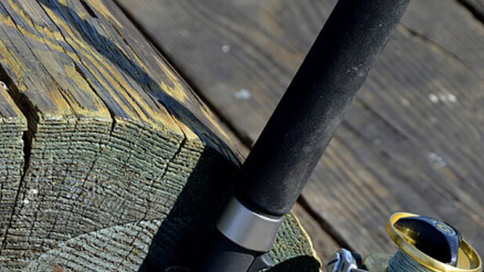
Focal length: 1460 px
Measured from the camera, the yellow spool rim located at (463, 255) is 79.0 cm away.
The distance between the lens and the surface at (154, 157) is 72.9 cm.
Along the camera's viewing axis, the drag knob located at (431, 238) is 78.2 cm out.
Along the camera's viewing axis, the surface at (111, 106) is 71.3 cm out.
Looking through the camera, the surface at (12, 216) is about 70.7 cm away.
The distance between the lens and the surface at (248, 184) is 71.2 cm.
